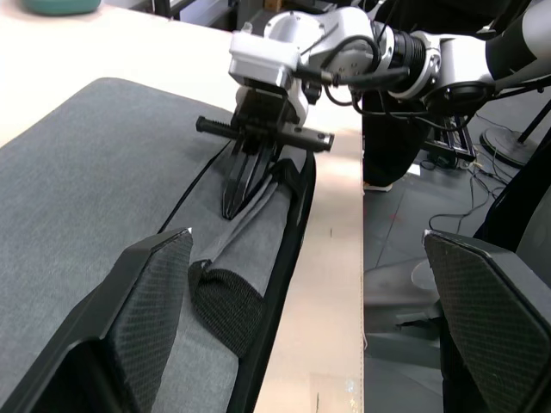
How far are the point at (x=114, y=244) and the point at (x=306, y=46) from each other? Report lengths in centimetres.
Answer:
Best guess: 21.8 centimeters.
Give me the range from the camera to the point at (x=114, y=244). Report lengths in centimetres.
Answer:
The depth is 25.8 centimeters.
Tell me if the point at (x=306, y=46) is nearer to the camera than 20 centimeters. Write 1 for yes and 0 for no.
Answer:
0
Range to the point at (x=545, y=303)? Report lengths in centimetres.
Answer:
About 6.3 centimeters.
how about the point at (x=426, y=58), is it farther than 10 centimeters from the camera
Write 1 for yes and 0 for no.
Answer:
1
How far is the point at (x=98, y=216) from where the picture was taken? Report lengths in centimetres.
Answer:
Its depth is about 27.7 centimeters.
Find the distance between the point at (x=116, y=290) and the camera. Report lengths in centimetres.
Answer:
I'd estimate 6.5 centimeters.
